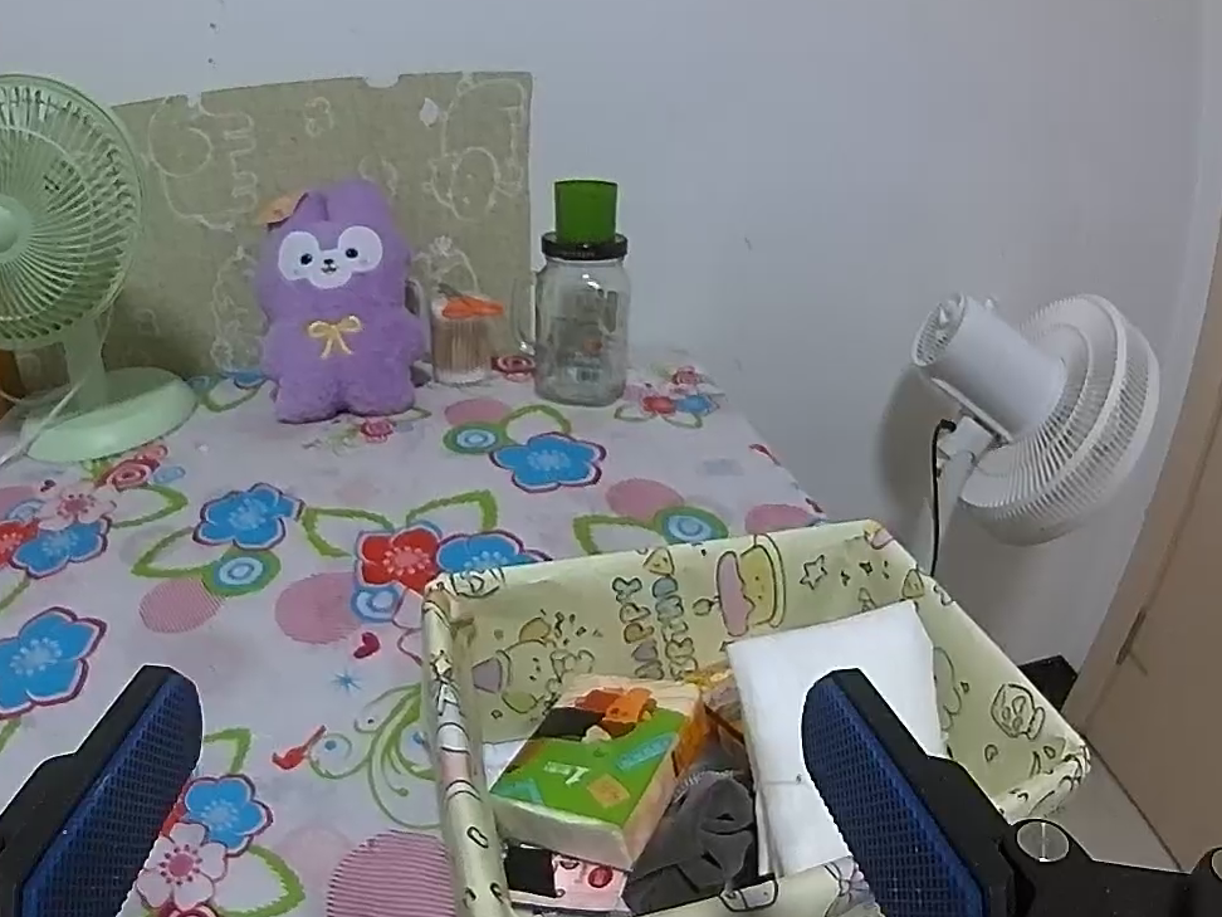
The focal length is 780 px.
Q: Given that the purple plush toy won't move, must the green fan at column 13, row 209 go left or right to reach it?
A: Right
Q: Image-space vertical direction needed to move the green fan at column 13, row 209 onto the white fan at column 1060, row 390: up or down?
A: Down
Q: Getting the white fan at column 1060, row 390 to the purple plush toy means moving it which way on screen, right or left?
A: Left
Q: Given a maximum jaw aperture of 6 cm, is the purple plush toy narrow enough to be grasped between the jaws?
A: No
